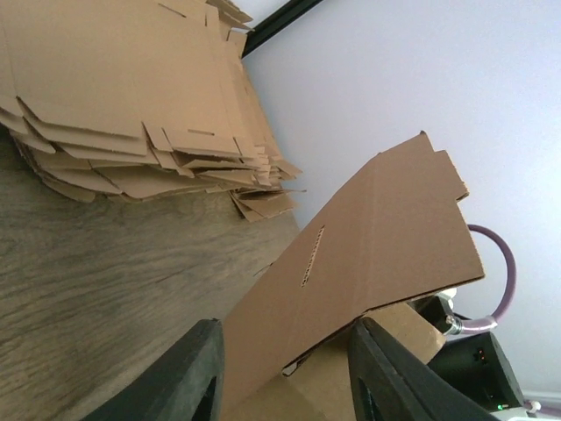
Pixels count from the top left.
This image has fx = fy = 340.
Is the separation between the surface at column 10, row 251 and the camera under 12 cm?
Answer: No.
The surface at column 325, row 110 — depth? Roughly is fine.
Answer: Around 76 cm.
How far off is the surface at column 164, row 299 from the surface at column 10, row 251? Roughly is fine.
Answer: Around 16 cm.
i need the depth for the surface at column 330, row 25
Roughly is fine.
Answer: Around 73 cm.
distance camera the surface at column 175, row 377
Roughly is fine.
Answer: Around 6 cm.
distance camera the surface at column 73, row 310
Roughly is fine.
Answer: Around 30 cm.
